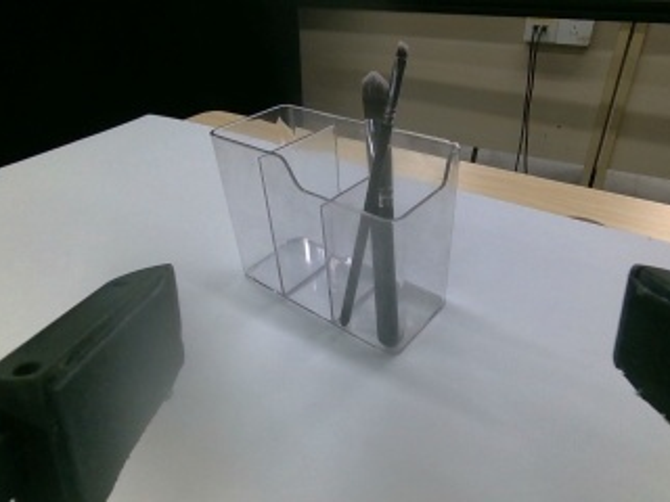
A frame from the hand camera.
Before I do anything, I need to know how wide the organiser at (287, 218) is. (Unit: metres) 0.134 m
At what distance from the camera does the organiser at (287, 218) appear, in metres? 0.240 m
